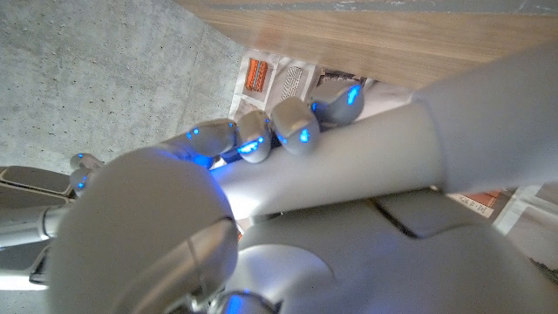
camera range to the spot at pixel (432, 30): 22.7 cm
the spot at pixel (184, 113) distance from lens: 83.4 cm
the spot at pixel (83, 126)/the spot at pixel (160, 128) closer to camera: the spot at pixel (83, 126)
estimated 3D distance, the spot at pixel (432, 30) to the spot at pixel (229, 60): 78.3 cm
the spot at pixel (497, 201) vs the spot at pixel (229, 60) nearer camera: the spot at pixel (497, 201)
